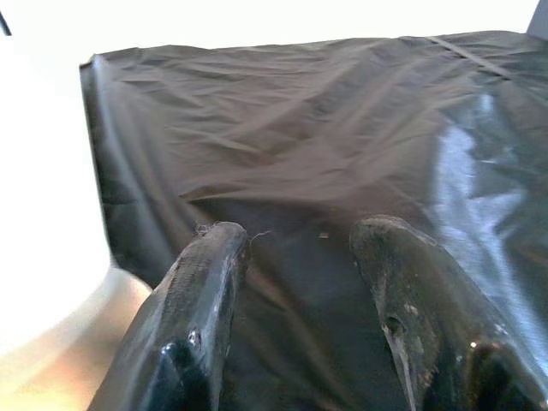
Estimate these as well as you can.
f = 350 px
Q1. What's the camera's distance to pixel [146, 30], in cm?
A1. around 48.9 cm

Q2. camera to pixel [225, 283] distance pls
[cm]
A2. around 7.0 cm

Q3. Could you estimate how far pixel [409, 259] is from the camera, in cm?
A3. around 7.1 cm

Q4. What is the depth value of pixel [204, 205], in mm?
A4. around 199 mm

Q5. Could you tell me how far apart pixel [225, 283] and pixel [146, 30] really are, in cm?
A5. around 51.9 cm

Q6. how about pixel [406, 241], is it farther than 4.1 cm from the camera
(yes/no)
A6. yes

